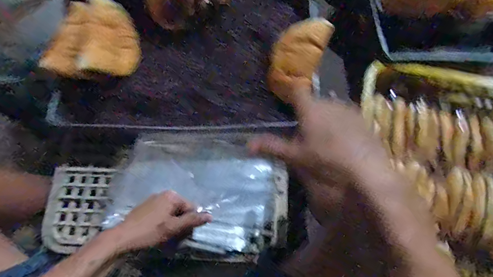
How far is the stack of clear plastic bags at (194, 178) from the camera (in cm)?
51.6
